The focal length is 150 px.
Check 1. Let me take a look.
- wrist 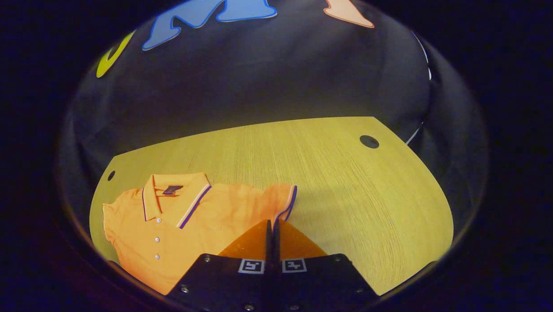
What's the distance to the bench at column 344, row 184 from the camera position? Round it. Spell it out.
Twenty-one centimetres.
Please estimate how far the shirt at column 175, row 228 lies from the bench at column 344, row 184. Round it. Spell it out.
Twenty-eight centimetres.
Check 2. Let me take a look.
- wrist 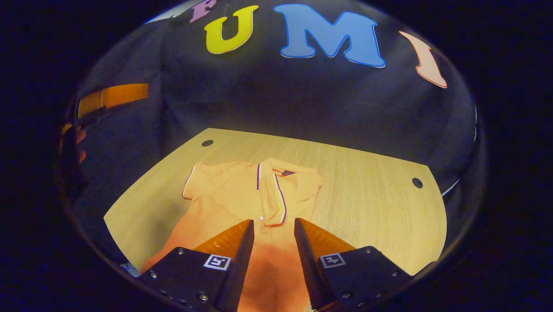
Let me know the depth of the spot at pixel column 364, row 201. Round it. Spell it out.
Twenty-eight centimetres.
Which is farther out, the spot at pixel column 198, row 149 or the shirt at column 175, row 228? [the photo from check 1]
The spot at pixel column 198, row 149.
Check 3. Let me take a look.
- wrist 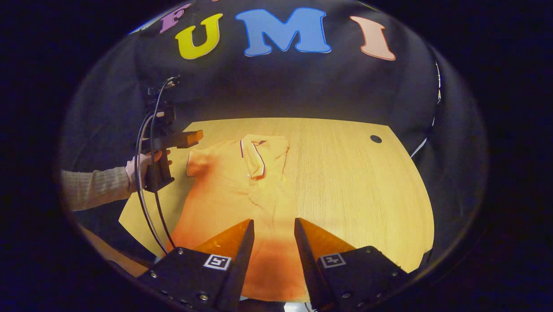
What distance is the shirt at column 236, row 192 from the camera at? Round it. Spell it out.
Thirty-four centimetres.
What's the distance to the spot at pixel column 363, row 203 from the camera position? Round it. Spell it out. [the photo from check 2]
Twenty-seven centimetres.
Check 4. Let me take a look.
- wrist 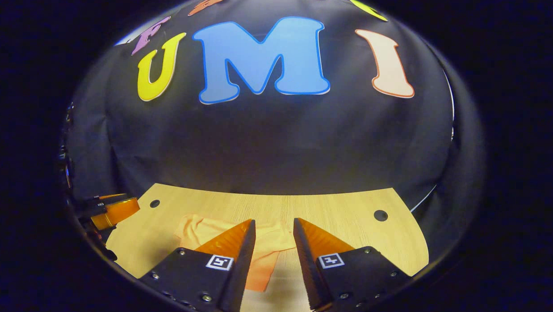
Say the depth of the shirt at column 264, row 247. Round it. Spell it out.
Twenty-seven centimetres.
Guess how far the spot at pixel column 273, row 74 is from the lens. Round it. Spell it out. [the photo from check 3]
Fifty-one centimetres.
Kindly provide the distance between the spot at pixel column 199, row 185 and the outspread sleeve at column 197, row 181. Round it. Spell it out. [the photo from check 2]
Two centimetres.
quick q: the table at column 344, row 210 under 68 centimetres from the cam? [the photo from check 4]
Yep.
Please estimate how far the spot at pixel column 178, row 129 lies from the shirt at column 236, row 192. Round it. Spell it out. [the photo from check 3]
Seventy-eight centimetres.
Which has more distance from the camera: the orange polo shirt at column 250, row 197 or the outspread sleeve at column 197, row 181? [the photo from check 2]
The outspread sleeve.
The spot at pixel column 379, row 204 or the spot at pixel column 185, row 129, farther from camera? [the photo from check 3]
The spot at pixel column 185, row 129.
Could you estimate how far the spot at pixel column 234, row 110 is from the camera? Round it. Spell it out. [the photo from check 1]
Thirty-five centimetres.
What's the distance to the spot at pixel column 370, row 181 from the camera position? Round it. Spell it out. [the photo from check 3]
Thirty-three centimetres.
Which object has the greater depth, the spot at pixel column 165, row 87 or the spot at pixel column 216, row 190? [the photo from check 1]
The spot at pixel column 165, row 87.
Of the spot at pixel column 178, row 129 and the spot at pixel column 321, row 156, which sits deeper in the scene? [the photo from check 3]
The spot at pixel column 178, row 129.
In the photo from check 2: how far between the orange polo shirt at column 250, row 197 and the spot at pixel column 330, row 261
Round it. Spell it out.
Twenty-seven centimetres.
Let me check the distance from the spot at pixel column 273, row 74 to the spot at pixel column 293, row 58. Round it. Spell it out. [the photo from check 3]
Twelve centimetres.
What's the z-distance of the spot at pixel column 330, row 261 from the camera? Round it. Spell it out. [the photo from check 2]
Six centimetres.
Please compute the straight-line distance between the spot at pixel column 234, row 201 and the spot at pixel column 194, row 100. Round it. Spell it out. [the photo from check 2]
Sixty-six centimetres.
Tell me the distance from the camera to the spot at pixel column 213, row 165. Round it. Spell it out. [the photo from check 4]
Forty-four centimetres.
